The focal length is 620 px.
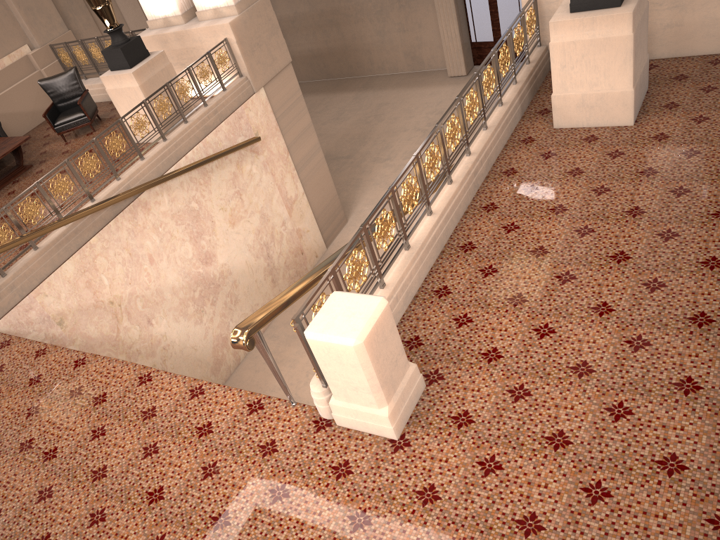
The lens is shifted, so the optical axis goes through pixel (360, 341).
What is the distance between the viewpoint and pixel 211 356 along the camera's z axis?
886 centimetres

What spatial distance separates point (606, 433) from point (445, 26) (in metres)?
12.9

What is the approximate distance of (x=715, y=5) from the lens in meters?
5.71

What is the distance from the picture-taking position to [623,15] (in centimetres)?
493

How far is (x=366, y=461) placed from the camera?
12.1 feet

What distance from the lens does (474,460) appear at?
11.5ft

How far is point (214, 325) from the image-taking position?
8.84 m

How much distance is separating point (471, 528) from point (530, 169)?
11.4 ft

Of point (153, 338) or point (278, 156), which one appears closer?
point (153, 338)

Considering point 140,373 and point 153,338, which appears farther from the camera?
point 153,338

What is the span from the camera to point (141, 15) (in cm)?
1255

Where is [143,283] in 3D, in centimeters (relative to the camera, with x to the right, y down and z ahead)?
(-268, -71, 769)

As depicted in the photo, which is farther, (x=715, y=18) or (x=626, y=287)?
(x=715, y=18)

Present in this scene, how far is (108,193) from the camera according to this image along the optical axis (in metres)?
7.13

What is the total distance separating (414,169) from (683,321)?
2110 mm

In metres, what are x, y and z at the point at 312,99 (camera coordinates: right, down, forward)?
(-1.25, -6.34, 16.26)

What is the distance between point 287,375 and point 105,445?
4.55 m

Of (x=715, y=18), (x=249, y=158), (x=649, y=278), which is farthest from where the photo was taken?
(x=249, y=158)

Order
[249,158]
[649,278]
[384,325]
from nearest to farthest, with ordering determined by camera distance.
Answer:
[384,325] → [649,278] → [249,158]

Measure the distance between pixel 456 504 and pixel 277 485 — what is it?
3.64 ft

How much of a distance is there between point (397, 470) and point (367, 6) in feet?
47.3

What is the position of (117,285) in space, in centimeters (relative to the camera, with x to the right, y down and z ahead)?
(-288, -66, 736)

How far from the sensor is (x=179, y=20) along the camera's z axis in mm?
8949
